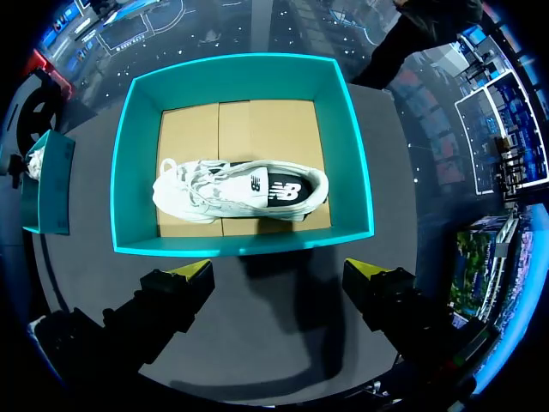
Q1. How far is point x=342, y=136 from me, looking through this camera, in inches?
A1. 10.6 inches

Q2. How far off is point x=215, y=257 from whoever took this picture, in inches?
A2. 12.8 inches

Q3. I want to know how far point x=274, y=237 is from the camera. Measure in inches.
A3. 10.7 inches

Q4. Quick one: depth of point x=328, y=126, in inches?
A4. 12.6 inches

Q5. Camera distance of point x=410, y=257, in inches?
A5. 14.9 inches

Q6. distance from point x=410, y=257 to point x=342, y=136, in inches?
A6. 14.9 inches

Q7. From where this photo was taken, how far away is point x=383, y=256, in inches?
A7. 14.5 inches

